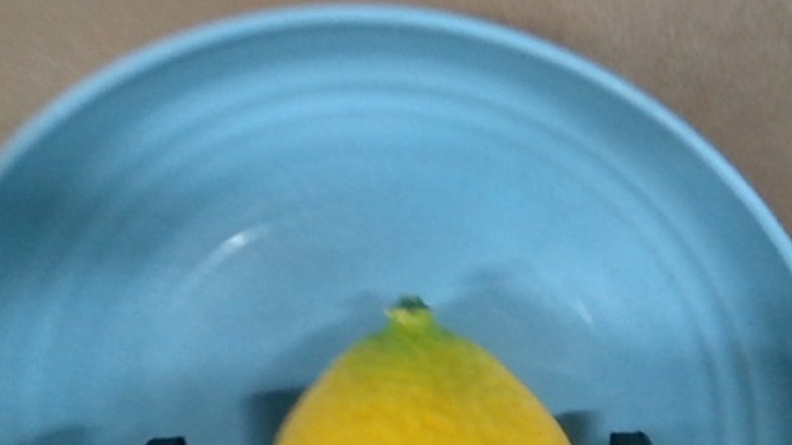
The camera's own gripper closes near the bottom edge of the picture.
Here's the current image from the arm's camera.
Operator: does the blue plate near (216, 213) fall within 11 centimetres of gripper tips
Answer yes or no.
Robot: Yes.
